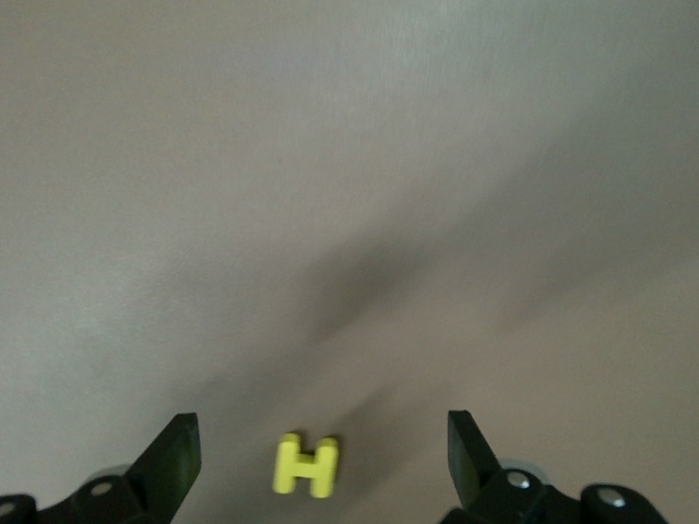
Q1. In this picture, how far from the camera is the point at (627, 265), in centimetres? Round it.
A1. Looks like 22 cm.

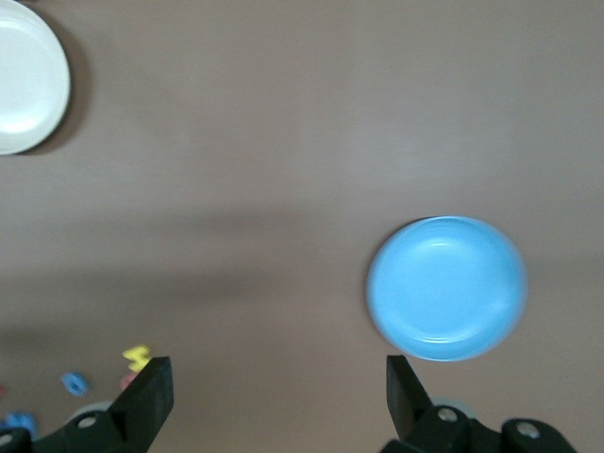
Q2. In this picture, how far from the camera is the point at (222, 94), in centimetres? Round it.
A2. Looks like 49 cm.

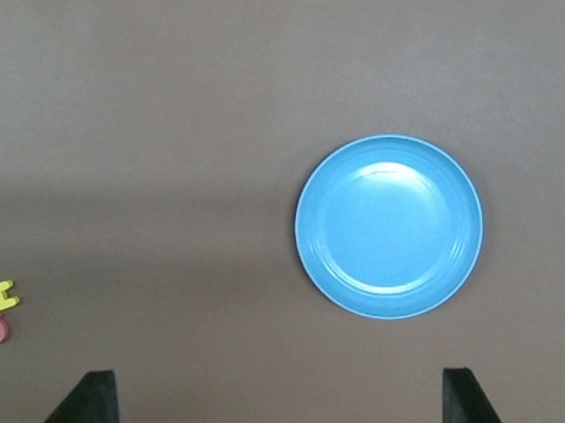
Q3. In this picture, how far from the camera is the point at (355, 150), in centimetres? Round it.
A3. Looks like 58 cm.

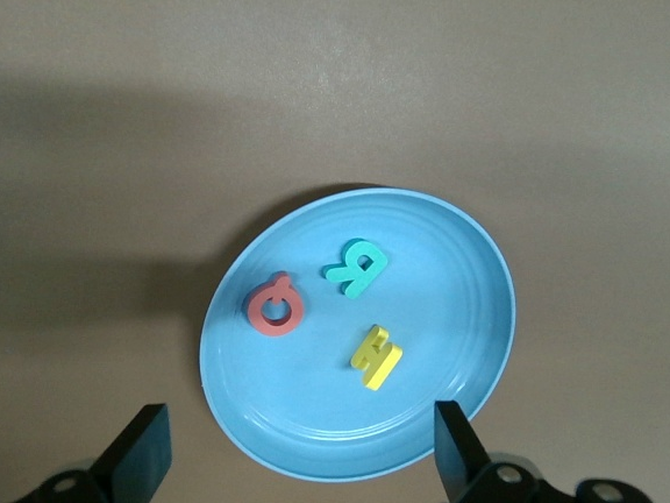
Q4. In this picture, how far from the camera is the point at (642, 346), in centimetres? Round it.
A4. Looks like 36 cm.

